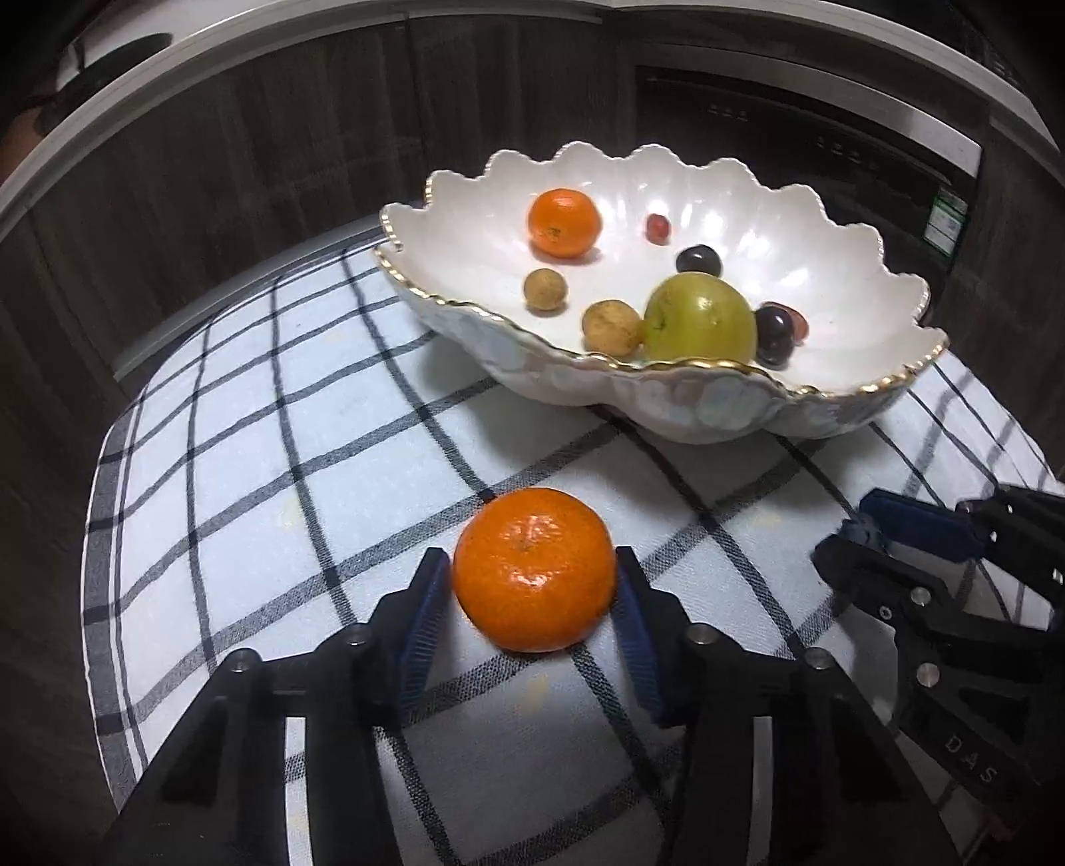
1. Would a robot that believes the mandarin at pixel (534, 569) is further left than the green fruit at pixel (697, 317) in this view be mistaken?
no
2. Counting sideways only, which of the mandarin at pixel (534, 569) or the green fruit at pixel (697, 317) sits farther from the right side of the frame?
the mandarin
